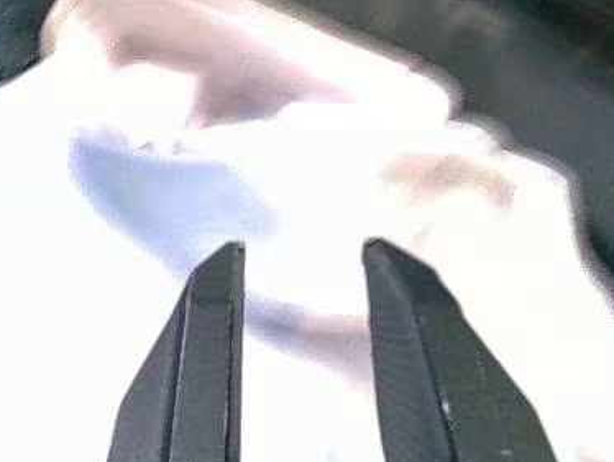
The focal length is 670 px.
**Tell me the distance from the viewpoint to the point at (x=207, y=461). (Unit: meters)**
0.068 m

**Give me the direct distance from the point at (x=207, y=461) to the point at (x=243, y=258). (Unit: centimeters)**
3.7 cm

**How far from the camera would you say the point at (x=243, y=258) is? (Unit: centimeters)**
10.0 cm

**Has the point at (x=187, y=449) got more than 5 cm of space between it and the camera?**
yes

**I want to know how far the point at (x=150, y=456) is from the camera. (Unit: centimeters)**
6.9 cm

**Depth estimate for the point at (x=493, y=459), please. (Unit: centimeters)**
7.2 cm

